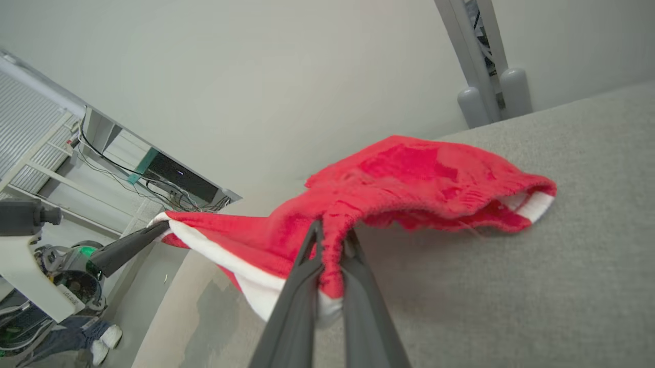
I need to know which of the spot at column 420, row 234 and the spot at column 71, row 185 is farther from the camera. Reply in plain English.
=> Checking the spot at column 420, row 234 against the spot at column 71, row 185, the farther from the camera turns out to be the spot at column 71, row 185.
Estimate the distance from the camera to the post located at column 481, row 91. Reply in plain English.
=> As far as I can tell, the post located at column 481, row 91 is 17.9in from the camera.
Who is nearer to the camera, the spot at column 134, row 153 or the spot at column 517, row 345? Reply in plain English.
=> Comparing the spot at column 134, row 153 and the spot at column 517, row 345, the smaller distance from the camera belongs to the spot at column 517, row 345.
